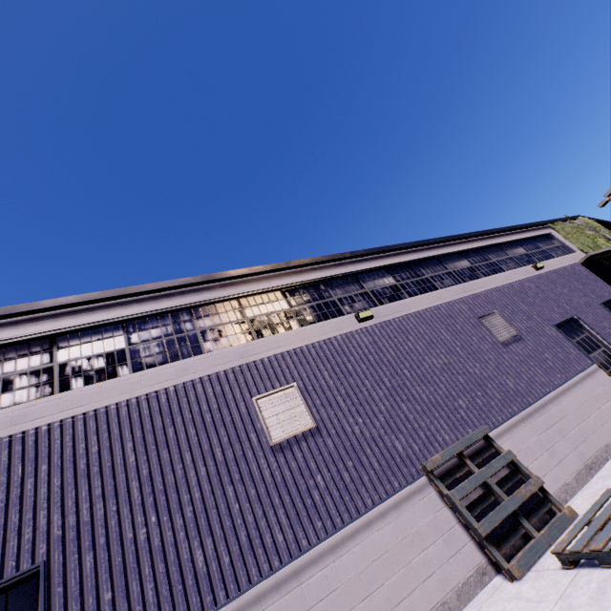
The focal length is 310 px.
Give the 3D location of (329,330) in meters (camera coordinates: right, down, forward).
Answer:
(0.63, 0.65, 7.86)

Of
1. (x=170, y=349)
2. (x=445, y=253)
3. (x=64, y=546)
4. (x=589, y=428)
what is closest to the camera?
(x=64, y=546)

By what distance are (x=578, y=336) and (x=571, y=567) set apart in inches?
340

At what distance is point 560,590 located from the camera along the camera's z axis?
396cm

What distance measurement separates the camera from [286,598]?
4426 millimetres

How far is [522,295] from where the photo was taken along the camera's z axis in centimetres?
1091

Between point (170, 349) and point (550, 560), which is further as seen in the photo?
point (170, 349)

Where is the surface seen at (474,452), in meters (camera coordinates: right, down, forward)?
(3.55, 3.11, 6.43)

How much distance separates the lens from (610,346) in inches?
399

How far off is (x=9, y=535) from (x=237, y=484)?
3.09 meters

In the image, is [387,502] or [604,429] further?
[604,429]

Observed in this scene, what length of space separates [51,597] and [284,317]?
5992 millimetres

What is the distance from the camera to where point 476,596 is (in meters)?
4.94

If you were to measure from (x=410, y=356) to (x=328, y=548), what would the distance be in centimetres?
458

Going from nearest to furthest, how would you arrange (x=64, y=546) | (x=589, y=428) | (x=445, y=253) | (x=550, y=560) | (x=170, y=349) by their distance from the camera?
(x=64, y=546) → (x=550, y=560) → (x=170, y=349) → (x=589, y=428) → (x=445, y=253)

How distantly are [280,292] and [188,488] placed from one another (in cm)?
502

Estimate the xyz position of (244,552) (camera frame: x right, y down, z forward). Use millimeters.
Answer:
(-923, 3758, 4652)

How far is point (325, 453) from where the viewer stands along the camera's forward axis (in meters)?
5.85

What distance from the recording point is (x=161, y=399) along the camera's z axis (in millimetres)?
5828

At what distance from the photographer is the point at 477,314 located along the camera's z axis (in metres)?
9.63

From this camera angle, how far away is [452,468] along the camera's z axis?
6.11 metres

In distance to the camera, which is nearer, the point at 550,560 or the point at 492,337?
the point at 550,560

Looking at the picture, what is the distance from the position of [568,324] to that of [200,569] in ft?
41.9
